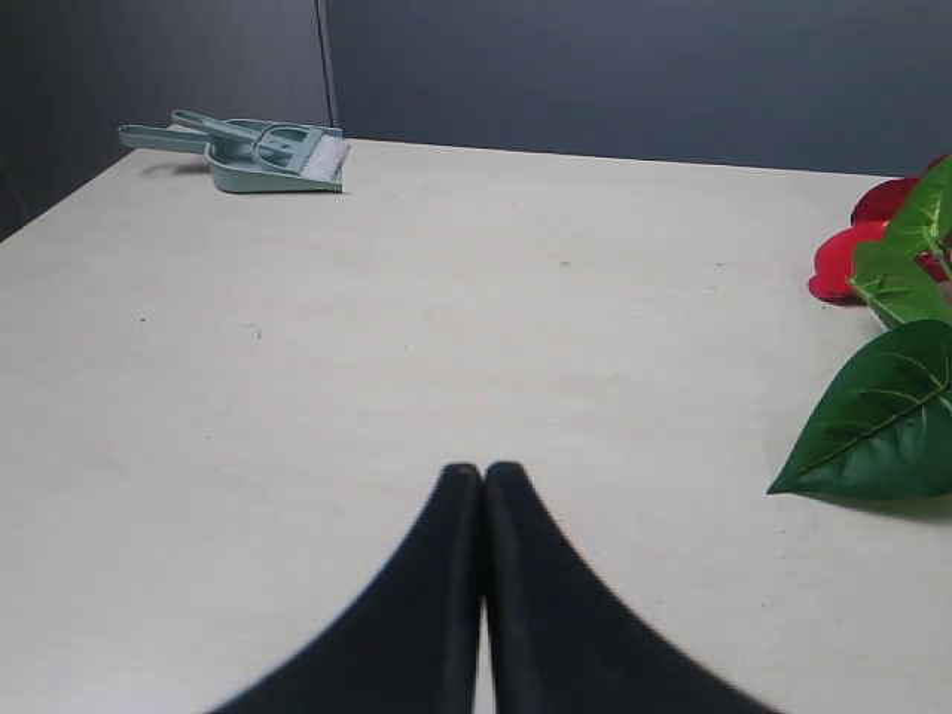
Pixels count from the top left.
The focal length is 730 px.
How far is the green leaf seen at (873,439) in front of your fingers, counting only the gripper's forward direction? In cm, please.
19.2 cm
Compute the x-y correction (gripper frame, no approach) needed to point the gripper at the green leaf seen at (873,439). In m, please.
Right by 0.178 m; down by 0.093 m
